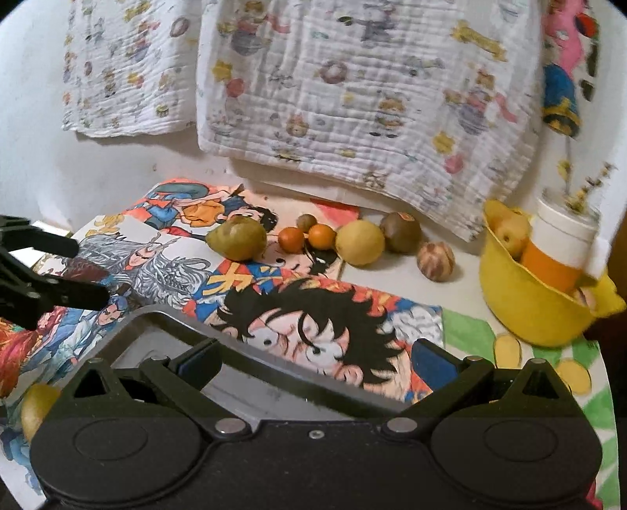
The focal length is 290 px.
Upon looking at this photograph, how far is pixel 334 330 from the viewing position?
280 mm

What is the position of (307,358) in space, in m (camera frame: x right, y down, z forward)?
(-0.009, 0.078, 0.251)

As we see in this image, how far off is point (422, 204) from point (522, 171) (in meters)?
0.154

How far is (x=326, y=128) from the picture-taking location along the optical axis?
1.178 ft

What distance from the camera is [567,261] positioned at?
224 millimetres

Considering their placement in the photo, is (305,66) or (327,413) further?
(305,66)

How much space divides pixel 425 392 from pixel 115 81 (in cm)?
72.1

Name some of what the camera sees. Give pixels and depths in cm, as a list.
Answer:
- grey tray (165, 314): 25.6 cm

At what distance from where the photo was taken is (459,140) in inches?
12.16

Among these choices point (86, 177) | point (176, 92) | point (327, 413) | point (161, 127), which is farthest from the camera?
point (86, 177)

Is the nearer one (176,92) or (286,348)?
(286,348)

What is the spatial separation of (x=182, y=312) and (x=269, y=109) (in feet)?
0.930

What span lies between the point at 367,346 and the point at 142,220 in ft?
1.213

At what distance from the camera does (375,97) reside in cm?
31.9

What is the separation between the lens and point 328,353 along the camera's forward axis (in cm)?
25.8

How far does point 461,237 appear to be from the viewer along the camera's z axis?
390 mm

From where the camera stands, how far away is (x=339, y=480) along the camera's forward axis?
0.040 meters

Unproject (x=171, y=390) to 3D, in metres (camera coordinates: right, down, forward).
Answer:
(-0.039, 0.032, 0.067)
